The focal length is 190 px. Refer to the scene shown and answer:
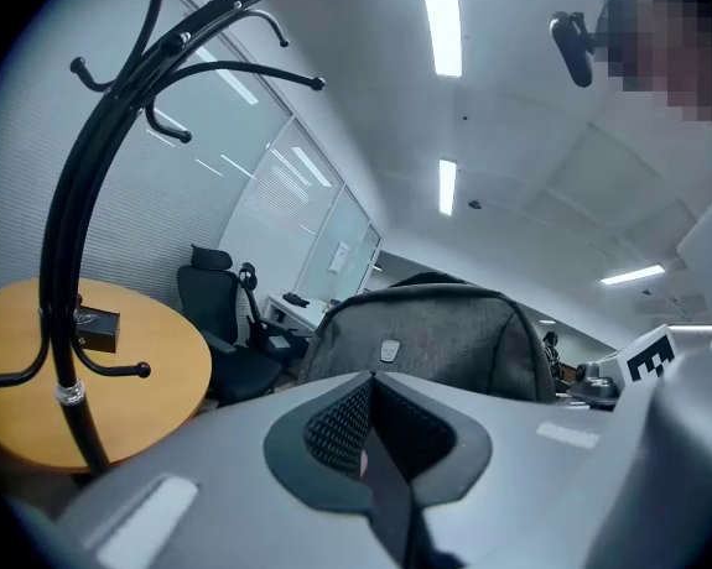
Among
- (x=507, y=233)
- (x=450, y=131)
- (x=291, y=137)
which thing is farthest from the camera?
(x=507, y=233)

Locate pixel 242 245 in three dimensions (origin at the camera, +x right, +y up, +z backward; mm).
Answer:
(-935, 317, -1403)

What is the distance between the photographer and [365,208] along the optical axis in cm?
277.1

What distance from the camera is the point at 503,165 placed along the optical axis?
1785 mm

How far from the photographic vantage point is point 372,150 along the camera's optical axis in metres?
2.258

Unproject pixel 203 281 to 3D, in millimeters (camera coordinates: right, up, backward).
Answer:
(-985, 20, -1038)

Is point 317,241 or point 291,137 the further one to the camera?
point 317,241

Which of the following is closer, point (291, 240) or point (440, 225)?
point (291, 240)

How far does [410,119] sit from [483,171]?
4.063 ft

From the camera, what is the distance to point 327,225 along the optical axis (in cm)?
224.2

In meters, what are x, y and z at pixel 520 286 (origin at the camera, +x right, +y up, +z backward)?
(2.880, -0.032, -2.593)

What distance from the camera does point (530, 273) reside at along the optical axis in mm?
2516

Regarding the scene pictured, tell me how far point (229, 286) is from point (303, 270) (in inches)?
39.93

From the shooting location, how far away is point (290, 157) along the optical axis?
1415 mm

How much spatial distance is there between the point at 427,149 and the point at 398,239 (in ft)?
5.880

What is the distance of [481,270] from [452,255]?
588mm

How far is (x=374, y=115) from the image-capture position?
1.892 metres

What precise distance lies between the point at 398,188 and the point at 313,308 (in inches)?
93.32

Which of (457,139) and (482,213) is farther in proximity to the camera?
(482,213)

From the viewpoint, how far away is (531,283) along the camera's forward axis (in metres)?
2.501

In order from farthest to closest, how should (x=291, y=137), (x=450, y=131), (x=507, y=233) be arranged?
(x=507, y=233) > (x=450, y=131) > (x=291, y=137)

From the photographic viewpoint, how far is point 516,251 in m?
2.636

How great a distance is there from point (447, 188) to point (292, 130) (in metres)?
1.783
